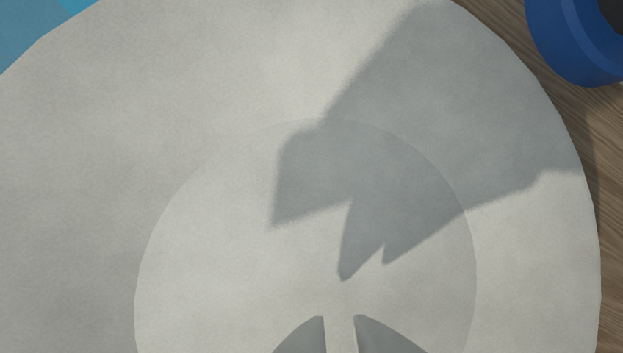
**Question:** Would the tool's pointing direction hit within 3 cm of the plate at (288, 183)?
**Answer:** No.

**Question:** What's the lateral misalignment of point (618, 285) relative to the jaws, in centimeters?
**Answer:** Right: 17.1 cm.

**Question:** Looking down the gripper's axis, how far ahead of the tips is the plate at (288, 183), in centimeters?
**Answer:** 2.3 cm.

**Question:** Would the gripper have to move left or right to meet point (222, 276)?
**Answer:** Left.

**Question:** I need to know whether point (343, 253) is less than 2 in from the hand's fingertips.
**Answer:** Yes.

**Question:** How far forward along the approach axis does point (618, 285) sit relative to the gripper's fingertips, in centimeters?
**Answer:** 5.7 cm.

